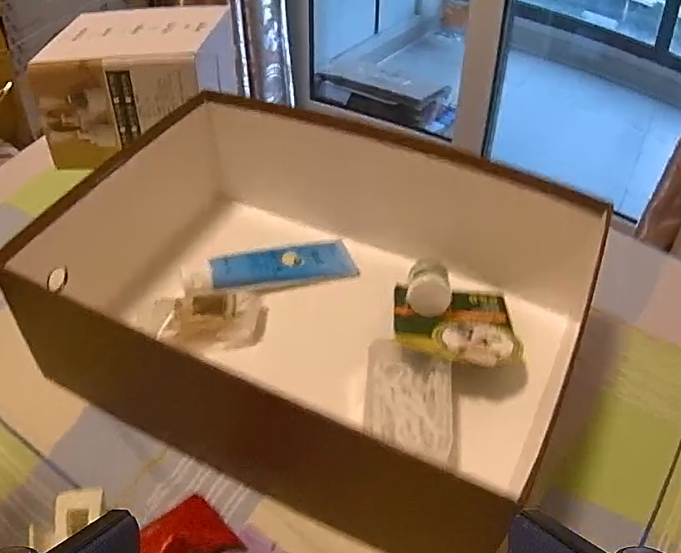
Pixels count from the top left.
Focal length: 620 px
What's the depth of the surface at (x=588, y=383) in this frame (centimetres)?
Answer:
Estimated at 43.3 cm.
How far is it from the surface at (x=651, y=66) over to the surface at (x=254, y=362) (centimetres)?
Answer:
I'd say 291.7 cm.
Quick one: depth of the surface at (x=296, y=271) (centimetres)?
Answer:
It's roughly 49.2 cm from the lens.
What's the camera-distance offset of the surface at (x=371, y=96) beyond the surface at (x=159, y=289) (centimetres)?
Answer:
Estimated 158.4 cm.
